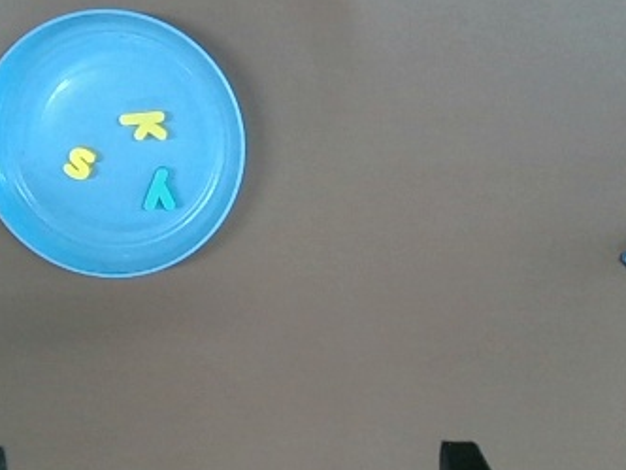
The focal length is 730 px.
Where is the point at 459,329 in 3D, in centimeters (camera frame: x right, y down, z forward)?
(11.8, 7.6, 60.9)

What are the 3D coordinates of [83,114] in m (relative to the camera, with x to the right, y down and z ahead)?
(-0.173, -0.091, 0.536)

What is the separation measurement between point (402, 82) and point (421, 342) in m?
0.212

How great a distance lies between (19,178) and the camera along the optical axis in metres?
0.541

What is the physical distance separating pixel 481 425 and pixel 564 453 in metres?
0.078

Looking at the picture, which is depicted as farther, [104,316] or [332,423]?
[332,423]

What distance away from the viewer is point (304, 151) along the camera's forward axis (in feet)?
1.842

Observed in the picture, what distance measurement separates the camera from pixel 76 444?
613 mm

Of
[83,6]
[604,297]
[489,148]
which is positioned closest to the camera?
[83,6]

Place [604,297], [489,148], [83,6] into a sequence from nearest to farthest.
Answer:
[83,6]
[489,148]
[604,297]

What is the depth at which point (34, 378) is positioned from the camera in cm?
59.5

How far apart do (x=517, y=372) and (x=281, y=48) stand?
1.078ft

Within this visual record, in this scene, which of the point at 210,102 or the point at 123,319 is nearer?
the point at 210,102

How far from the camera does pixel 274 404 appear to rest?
2.020 feet

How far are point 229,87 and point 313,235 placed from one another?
13.6 cm

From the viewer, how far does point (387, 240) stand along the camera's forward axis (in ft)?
1.919

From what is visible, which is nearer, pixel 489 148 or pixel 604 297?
pixel 489 148

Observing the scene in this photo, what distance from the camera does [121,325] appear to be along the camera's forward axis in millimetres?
588

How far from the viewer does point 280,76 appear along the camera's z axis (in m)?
0.545

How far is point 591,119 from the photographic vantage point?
1.874 feet

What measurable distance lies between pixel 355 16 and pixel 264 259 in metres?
0.200

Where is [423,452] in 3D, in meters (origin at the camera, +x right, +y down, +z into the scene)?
(0.092, 0.182, 0.637)

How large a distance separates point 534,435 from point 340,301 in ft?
0.676
